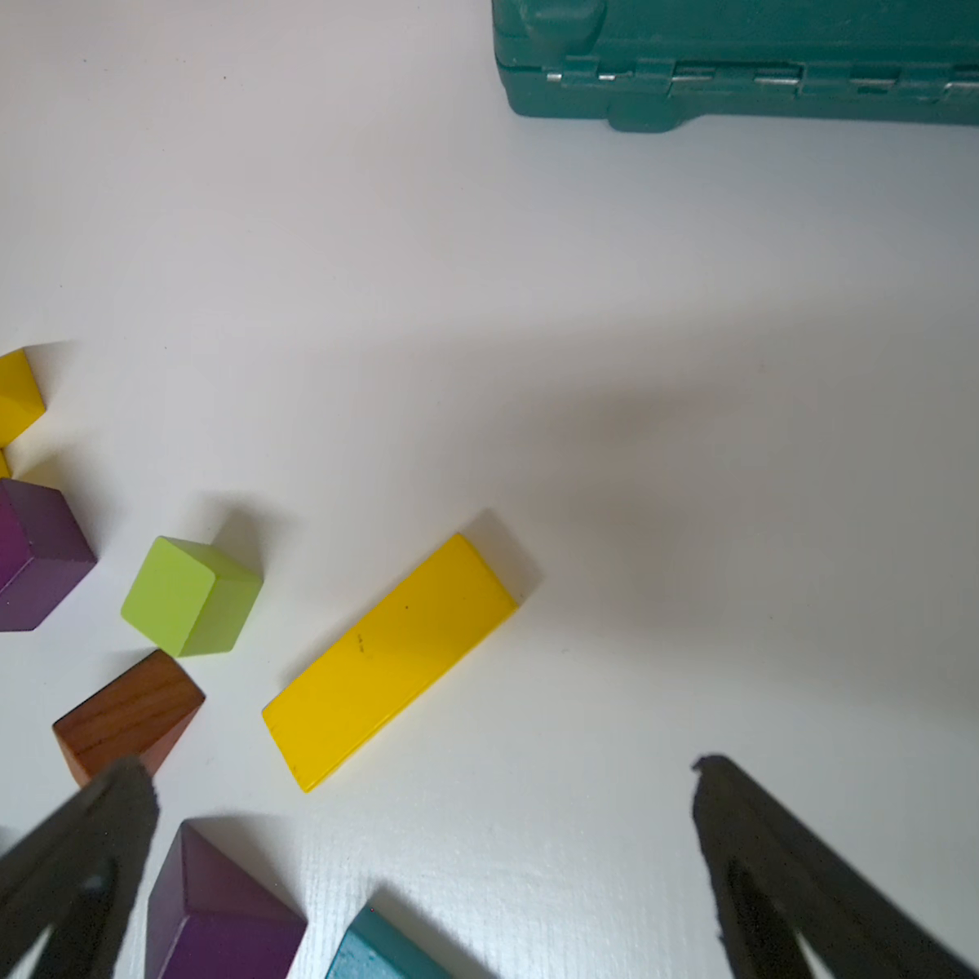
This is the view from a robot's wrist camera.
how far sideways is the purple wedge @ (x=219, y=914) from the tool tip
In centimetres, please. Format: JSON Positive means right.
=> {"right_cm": -6.1}
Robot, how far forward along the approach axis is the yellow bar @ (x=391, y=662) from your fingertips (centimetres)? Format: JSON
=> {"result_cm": 7.4}
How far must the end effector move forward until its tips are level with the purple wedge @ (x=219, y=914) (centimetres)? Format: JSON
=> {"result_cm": 3.3}
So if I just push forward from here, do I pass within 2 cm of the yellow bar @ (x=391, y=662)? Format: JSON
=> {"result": false}
